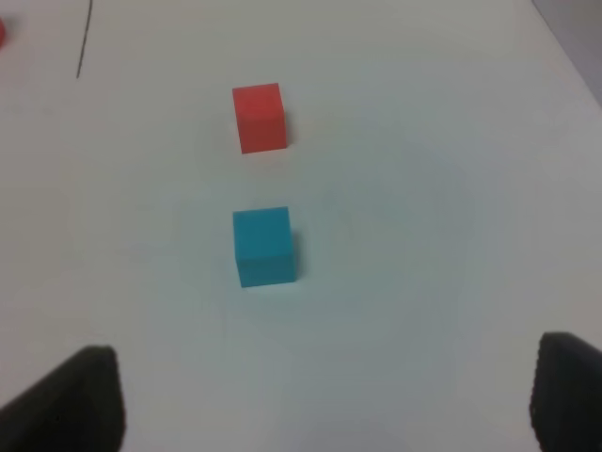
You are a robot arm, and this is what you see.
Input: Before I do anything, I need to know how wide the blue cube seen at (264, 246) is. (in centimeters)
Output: Close to 4.1 centimeters.
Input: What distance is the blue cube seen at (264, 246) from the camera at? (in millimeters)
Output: The depth is 397 millimeters.
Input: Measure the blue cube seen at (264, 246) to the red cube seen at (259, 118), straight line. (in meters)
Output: Straight line: 0.136 meters.
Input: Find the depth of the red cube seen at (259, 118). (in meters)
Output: Approximately 0.482 meters.
